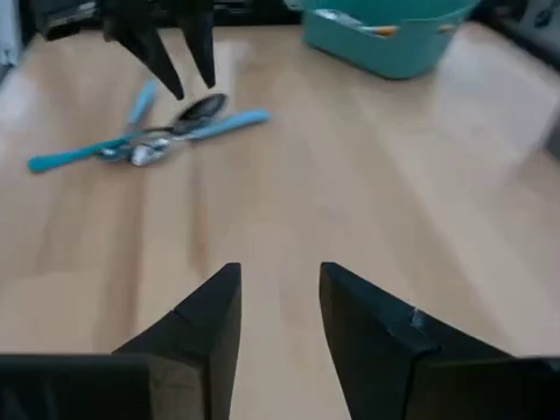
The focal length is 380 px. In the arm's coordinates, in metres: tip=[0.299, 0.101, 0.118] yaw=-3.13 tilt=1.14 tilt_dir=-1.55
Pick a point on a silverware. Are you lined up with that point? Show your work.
Silverware: pixel (149, 145)
Going straight down, the gripper lands at: (268, 416)
Gap right in the picture ≈ -0.103 m
Gap up in the picture ≈ 0.237 m
Picture right, in the arm's axes = (cos(yaw), sin(yaw)) = (cos(-3.13), sin(-3.13)) = (-1.000, -0.012)
Picture up, in the arm's axes = (-sin(yaw), cos(yaw)) = (0.012, -1.000)
Move = gap right * picture right + gap up * picture up = -0.103 * (-1.000, -0.012) + 0.237 * (0.012, -1.000) = (0.106, -0.236) m
New position = tip + move = (0.299, 0.101) + (0.106, -0.236) = (0.405, -0.135) m
Distance to move = sqrt(0.106^2 + (-0.236)^2) = 0.259 m
Lined up (within 0.02 m)? 0.259 >= 0.02, so no
